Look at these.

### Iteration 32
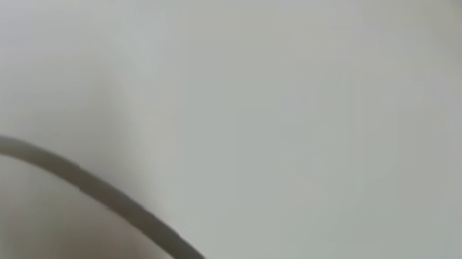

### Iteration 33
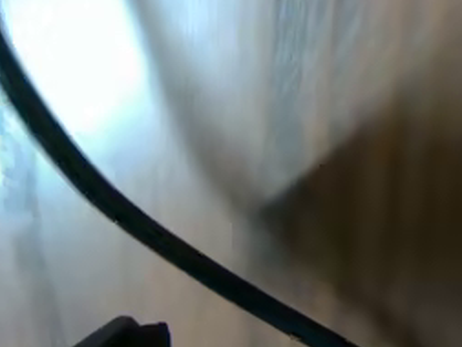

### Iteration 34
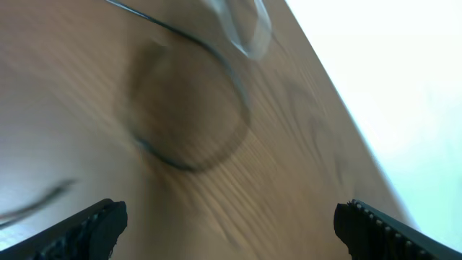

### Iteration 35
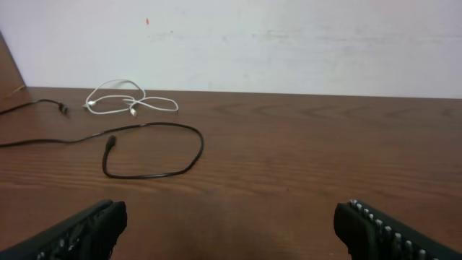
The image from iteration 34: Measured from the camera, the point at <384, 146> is 0.501 m away.
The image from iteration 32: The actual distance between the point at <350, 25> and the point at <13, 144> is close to 0.157 m.
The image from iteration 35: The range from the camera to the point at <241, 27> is 0.534 m.
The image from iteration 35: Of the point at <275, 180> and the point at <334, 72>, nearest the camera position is the point at <275, 180>.
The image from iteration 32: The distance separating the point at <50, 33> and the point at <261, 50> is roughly 0.083 m.
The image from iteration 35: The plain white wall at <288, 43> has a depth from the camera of 0.550 m.
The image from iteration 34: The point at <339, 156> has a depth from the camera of 0.483 m.
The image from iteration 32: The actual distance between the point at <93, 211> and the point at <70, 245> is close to 0.028 m.
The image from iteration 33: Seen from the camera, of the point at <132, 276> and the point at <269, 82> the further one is the point at <132, 276>.
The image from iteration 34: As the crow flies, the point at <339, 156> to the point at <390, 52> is 0.217 m.
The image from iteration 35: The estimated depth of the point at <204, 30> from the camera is 0.537 m.
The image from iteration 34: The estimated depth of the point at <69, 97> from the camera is 0.234 m.
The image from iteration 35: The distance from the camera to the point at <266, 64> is 0.574 m.
